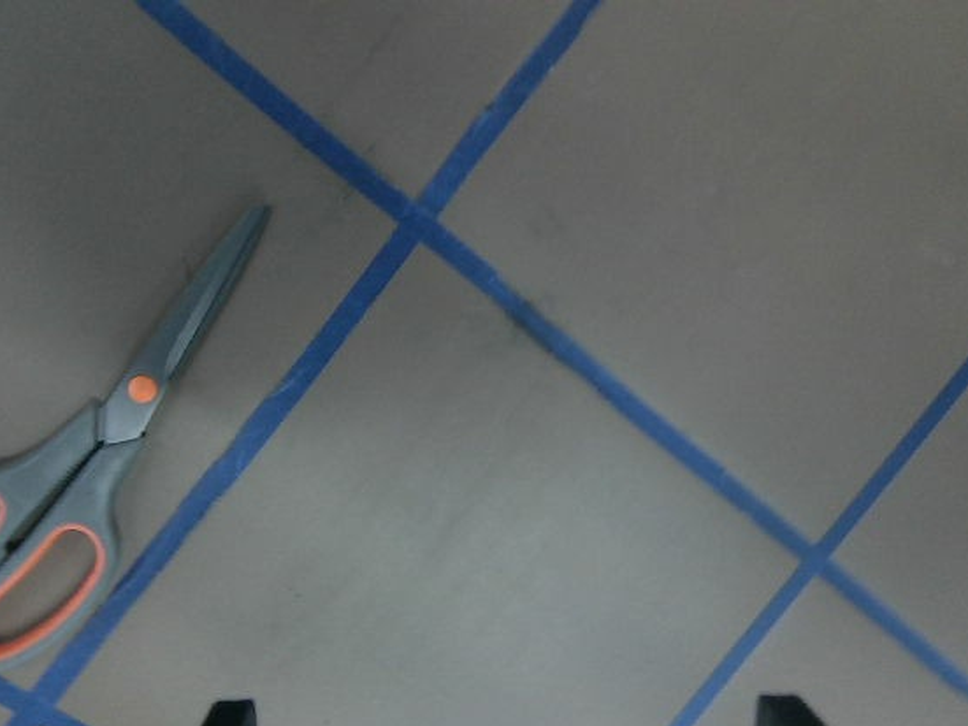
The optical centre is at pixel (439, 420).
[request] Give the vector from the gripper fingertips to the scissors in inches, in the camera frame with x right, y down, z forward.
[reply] (-6.1, -1.3, 5.4)
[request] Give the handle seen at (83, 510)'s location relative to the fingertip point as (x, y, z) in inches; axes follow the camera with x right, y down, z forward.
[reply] (-5.6, -1.0, 5.5)
